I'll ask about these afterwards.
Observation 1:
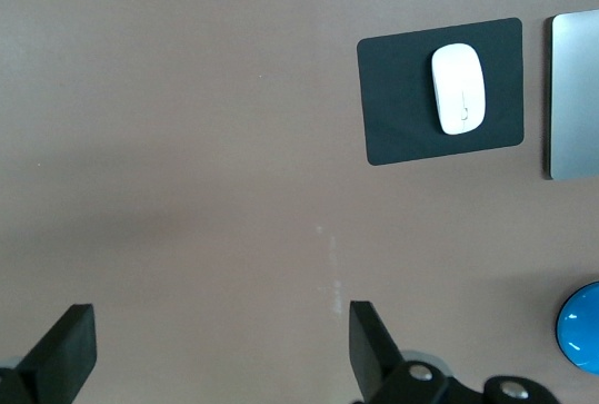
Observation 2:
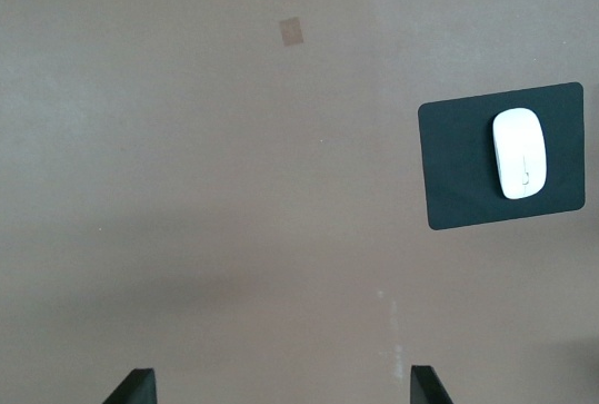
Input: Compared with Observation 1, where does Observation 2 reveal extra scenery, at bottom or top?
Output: top
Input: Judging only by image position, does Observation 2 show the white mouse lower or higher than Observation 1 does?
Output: lower
